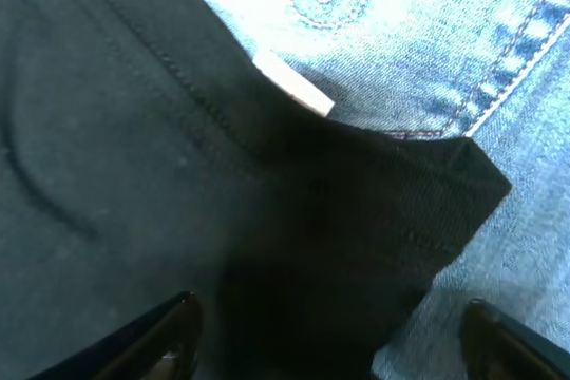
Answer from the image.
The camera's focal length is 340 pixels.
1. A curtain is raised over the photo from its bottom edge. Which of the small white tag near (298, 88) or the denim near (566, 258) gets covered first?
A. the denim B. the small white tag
A. the denim
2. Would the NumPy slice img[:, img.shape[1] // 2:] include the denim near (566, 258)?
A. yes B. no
A. yes
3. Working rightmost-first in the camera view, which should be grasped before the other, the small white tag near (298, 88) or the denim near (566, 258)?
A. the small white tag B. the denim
B. the denim
